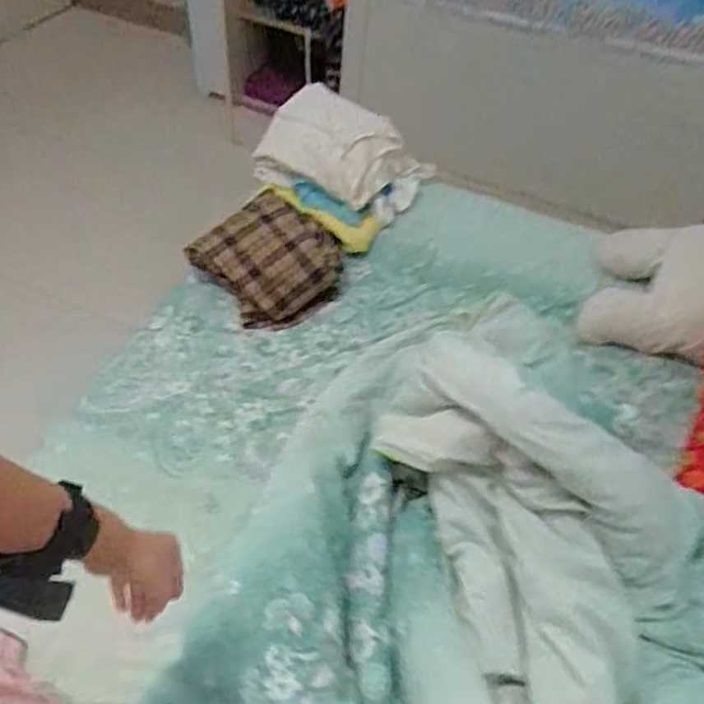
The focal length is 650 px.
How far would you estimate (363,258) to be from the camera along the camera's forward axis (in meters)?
1.312

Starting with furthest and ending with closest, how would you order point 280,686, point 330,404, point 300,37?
point 300,37
point 330,404
point 280,686

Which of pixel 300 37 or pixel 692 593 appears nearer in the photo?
pixel 692 593

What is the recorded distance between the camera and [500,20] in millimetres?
1851

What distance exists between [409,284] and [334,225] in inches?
7.44

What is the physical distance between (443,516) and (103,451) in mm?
531

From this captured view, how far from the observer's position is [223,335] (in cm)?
116.6

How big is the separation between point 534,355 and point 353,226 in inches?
17.97

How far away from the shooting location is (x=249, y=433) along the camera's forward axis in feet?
3.429

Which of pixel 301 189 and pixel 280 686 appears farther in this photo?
pixel 301 189

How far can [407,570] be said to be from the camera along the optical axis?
821 millimetres

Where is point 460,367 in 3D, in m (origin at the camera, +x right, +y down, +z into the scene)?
(0.141, 0.020, 0.839)

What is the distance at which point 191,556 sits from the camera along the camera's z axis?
90.1cm

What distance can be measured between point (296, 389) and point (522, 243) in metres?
0.591

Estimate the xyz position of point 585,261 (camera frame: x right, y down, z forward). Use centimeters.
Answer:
(48.0, -18.7, 133.5)

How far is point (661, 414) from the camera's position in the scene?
1.129 meters

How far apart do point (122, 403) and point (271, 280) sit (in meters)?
0.338

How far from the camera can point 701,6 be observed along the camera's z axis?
65.50 inches

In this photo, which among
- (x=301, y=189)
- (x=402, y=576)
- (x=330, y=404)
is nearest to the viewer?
(x=402, y=576)

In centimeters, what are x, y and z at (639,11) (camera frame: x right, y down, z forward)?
(76.3, -90.5, 172.3)

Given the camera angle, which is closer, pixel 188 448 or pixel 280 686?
pixel 280 686

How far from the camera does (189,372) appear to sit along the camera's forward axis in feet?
3.665

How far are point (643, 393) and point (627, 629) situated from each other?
18.70 inches
